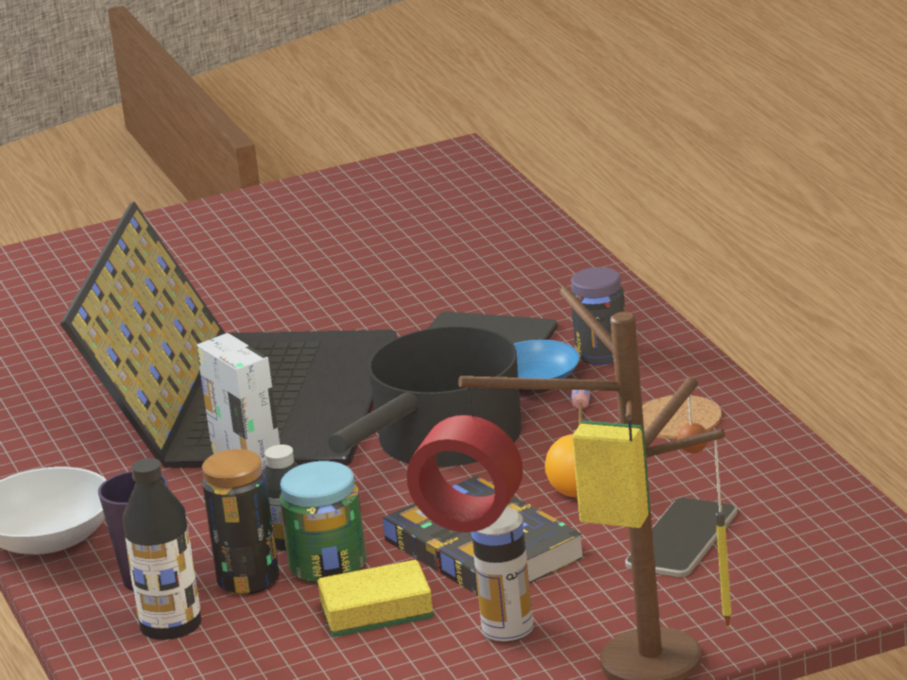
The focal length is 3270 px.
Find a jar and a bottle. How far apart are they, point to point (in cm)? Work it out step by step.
Jar: pixel (240, 521), depth ≈ 342.9 cm
Bottle: pixel (160, 556), depth ≈ 336.3 cm
Offset across the image ≈ 8.5 cm
Depth offset = 342.9 - 336.3 = 6.6 cm
Total distance = √(offset across the image² + depth offset²) = √(8.5² + 6.6²) = 10.8 cm
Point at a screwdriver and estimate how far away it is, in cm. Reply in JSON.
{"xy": [580, 401], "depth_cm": 377.2}
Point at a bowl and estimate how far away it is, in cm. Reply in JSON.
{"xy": [48, 509], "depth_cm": 367.2}
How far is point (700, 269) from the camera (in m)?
5.825
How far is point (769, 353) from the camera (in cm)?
550.2
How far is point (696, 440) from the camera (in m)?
3.133
